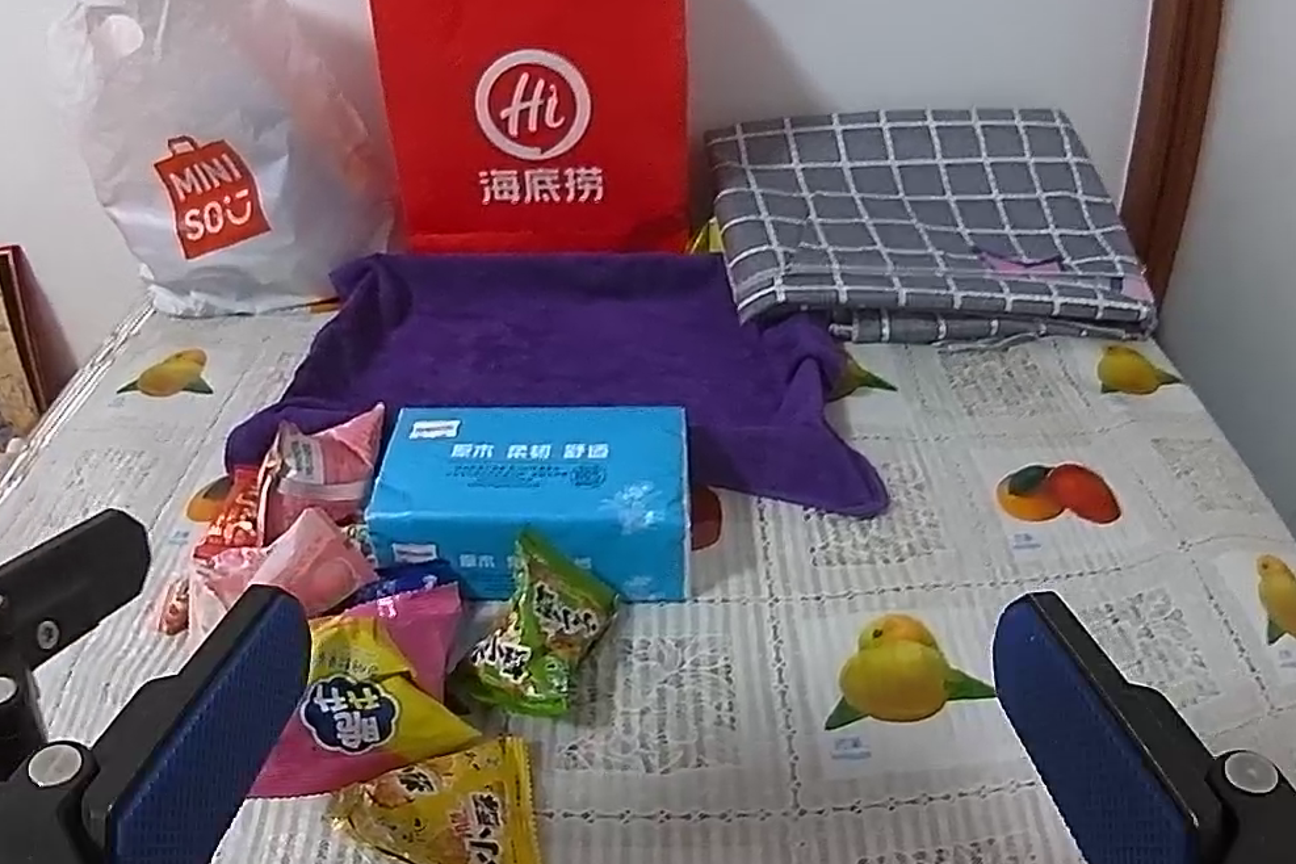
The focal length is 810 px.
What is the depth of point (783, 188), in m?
0.640
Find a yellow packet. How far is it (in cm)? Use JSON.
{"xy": [457, 816], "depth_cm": 25.7}
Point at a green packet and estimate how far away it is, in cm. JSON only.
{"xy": [560, 608], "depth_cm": 34.4}
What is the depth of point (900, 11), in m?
0.649
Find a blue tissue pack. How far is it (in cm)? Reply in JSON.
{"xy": [596, 478], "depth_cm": 38.2}
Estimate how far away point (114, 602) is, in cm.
12.4
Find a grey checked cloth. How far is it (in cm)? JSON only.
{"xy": [902, 223], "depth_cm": 61.1}
